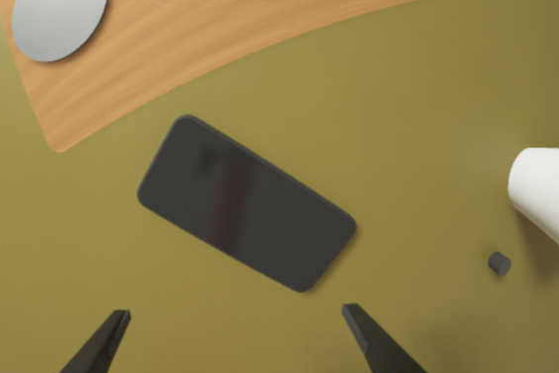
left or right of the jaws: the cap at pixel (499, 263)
Right
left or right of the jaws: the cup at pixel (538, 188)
Right
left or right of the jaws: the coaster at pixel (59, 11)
Left
